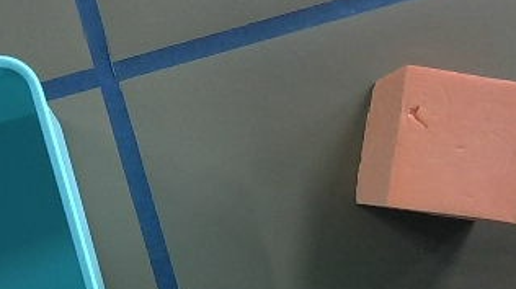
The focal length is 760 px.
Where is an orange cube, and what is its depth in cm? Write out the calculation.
Pixel: (451, 139)
Endpoints: (441, 214), (463, 73)
Size in the image = sqrt((463 - 441)**2 + (214 - 73)**2) = 143 px
Physical size ~ 6.0 cm
Distance = focal length * physical size / size in the image = 760 * 6.0 / 143 = 31.9 cm
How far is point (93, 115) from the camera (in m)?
0.373
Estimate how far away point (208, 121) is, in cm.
37.6
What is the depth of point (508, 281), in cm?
38.3
